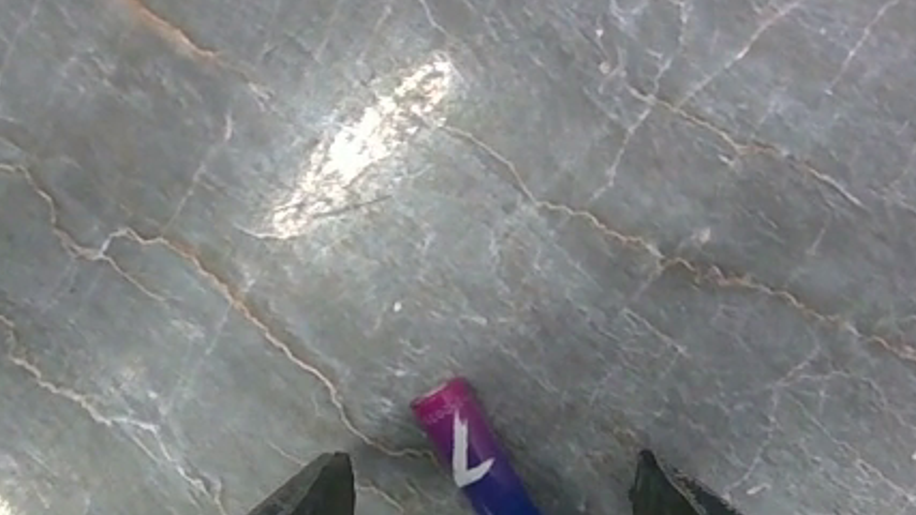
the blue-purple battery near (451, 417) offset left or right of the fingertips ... 6 millimetres to the left.
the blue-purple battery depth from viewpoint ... 144 millimetres.
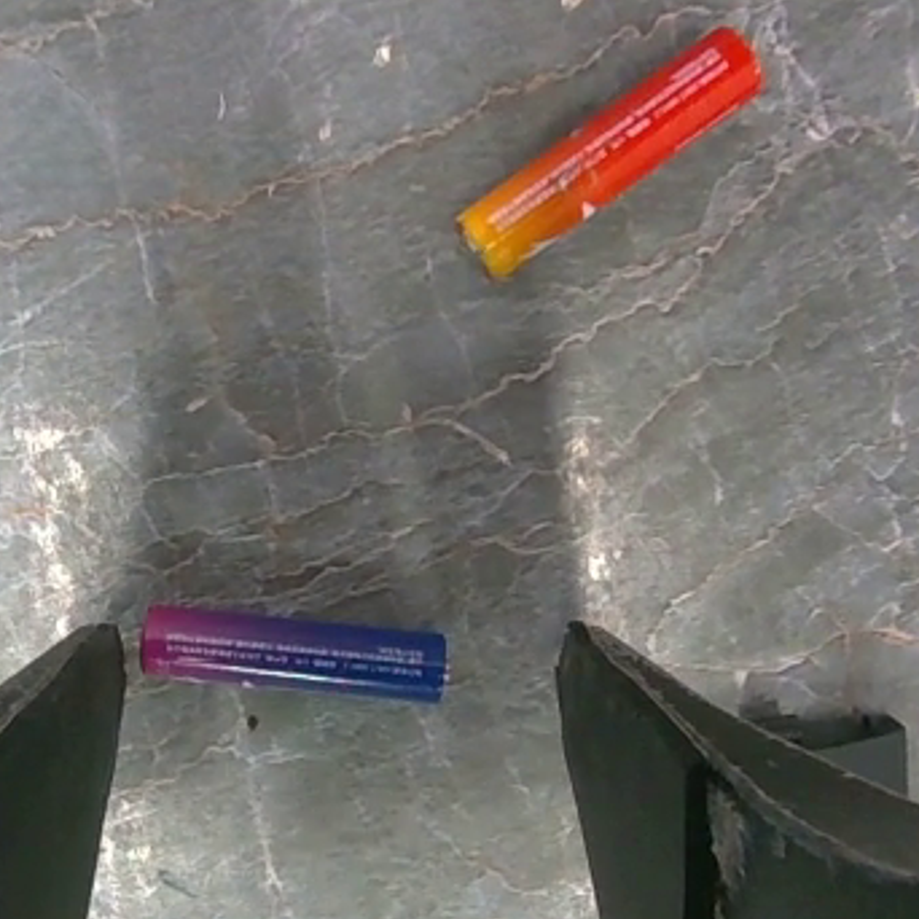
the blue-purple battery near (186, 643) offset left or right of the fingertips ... 21 millimetres to the left.
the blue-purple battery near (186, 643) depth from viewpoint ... 148 millimetres.
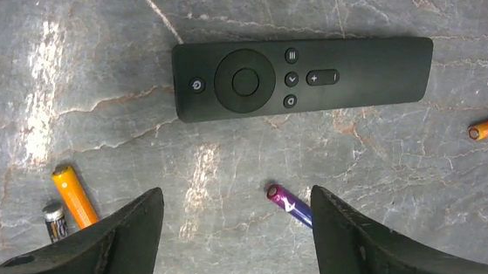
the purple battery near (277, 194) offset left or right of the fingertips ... 24 millimetres to the right.
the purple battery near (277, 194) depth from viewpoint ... 208 millimetres.
